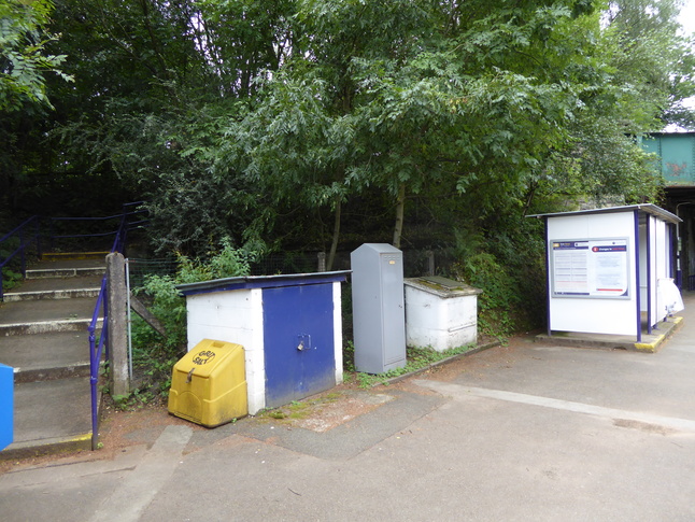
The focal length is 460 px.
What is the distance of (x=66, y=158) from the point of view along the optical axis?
14.1m

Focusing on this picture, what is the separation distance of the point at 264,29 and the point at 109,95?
4.78m

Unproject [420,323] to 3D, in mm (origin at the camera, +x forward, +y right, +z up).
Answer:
(7746, 1228, -1056)

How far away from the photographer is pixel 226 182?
887 cm

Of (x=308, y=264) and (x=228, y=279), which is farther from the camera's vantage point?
(x=308, y=264)

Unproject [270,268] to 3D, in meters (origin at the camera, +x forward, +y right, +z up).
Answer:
(9.00, -1.51, -0.15)

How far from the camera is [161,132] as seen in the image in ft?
29.3

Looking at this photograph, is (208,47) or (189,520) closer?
(189,520)

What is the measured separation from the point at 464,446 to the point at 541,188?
9.92 meters

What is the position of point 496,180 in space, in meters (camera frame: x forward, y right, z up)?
(8.56, 2.79, 1.51)

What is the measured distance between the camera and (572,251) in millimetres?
8875

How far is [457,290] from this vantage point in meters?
7.94

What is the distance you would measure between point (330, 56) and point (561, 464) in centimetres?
744

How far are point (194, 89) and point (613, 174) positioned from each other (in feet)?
35.6

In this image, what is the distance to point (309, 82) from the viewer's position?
7934mm

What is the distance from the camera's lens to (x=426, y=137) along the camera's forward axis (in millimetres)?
7453

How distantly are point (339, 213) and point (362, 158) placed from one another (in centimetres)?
163

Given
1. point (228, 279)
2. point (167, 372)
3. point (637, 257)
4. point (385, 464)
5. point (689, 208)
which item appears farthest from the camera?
point (689, 208)

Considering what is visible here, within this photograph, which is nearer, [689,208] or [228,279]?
[228,279]

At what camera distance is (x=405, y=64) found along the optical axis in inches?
305

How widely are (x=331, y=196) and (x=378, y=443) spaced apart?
4600 millimetres

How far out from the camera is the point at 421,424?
15.7 feet

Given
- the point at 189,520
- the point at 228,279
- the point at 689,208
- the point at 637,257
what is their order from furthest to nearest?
the point at 689,208 > the point at 637,257 > the point at 228,279 > the point at 189,520
